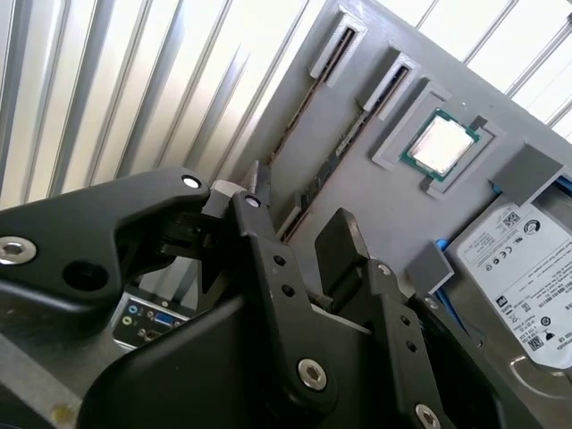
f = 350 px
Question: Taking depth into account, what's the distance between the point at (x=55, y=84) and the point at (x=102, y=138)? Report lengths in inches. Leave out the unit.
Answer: 1.6

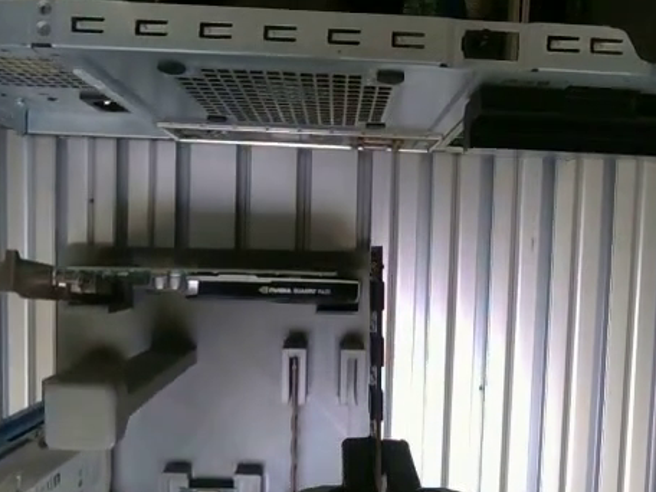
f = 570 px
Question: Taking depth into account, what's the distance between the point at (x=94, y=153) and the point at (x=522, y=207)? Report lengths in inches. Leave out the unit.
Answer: 10.9

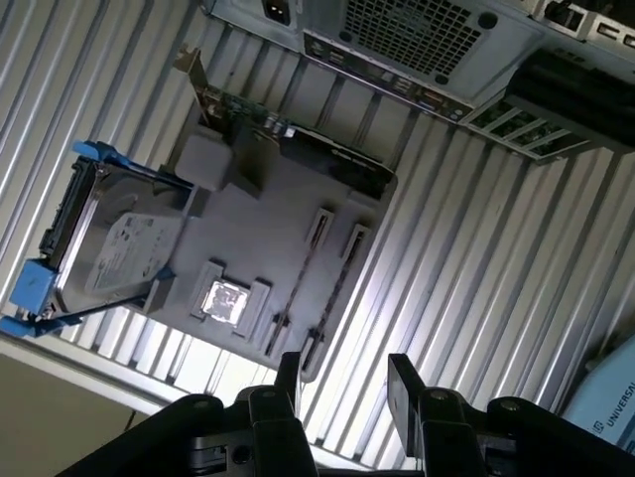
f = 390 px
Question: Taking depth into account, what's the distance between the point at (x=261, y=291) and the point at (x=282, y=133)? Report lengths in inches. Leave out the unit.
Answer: 5.7

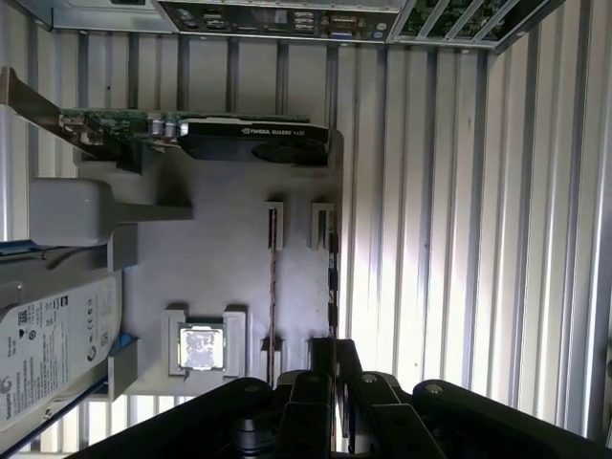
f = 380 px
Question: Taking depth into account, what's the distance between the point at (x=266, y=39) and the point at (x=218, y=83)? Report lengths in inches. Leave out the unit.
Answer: 2.0

